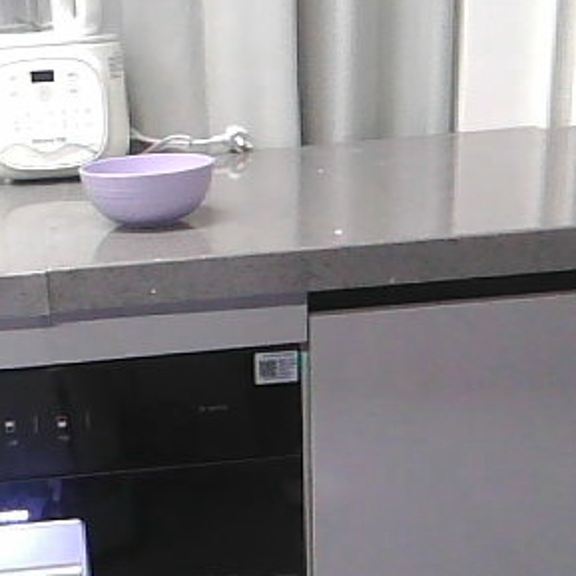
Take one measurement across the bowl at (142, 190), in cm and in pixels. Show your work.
Physical span ≈ 11.9 cm
Edges: (85, 194), (209, 186)
Span in the image = sqrt((209 - 85)^2 + (194 - 186)^2) = 124 px
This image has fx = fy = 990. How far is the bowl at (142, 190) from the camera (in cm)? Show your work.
Distance = focal length * physical span / span in the image = 990 * 11.9 / 124 = 95.0 cm
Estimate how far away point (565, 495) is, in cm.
96.8
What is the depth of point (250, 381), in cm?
90.3
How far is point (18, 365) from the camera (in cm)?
88.0
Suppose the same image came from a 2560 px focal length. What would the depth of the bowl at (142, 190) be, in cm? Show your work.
Distance = focal length * physical span / span in the image = 2560 * 11.9 / 124 = 245.7 cm
